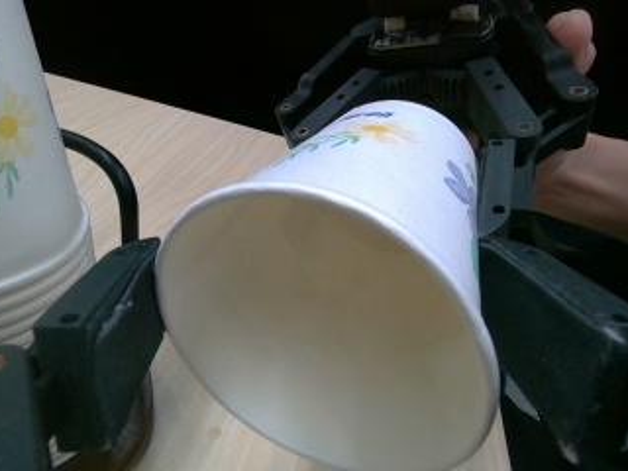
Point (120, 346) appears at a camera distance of 70 mm.
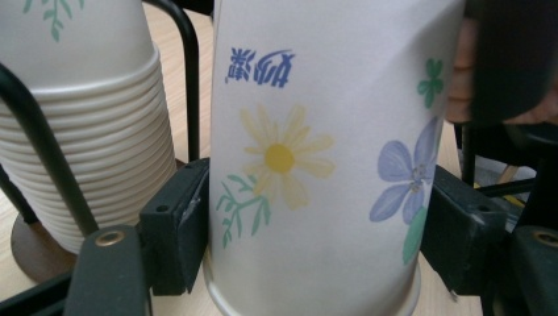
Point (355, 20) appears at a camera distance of 46 mm.
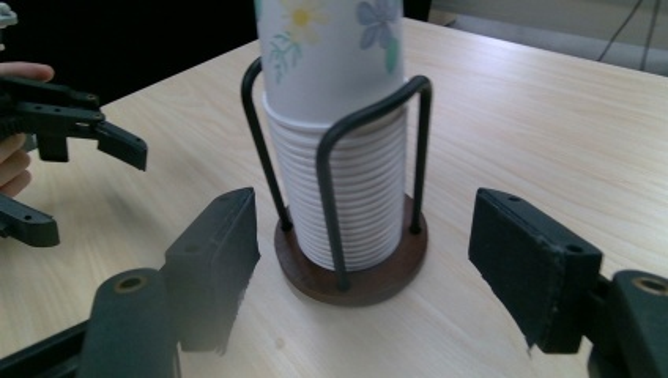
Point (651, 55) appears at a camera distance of 1243 mm.
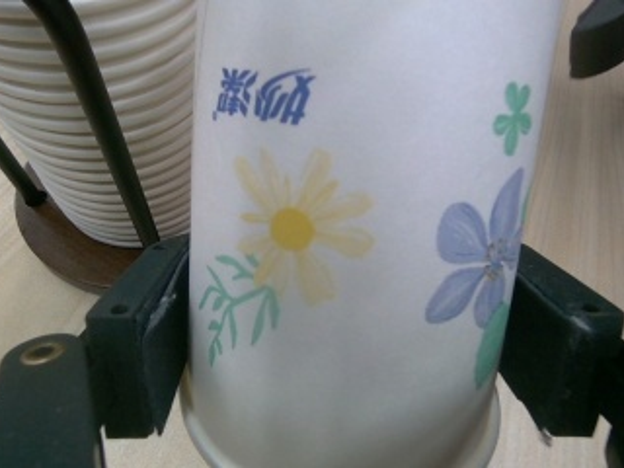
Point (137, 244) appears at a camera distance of 166 mm.
